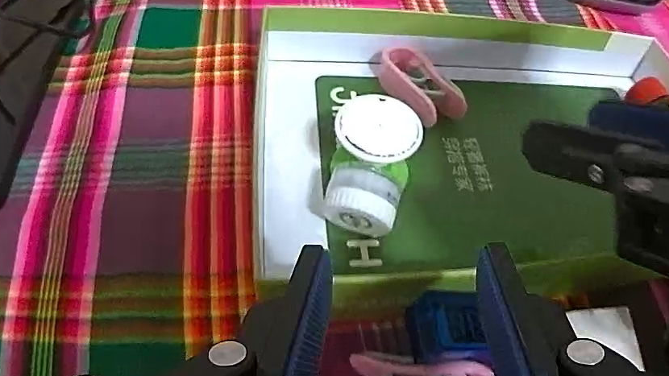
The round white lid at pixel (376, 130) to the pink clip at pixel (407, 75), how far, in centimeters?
That's roughly 6.8 cm.
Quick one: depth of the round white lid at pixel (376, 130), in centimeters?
Somewhere near 18.8 cm.
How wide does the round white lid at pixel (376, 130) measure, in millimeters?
34 mm
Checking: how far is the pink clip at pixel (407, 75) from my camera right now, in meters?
The camera is 0.249 m from the pink clip at pixel (407, 75).
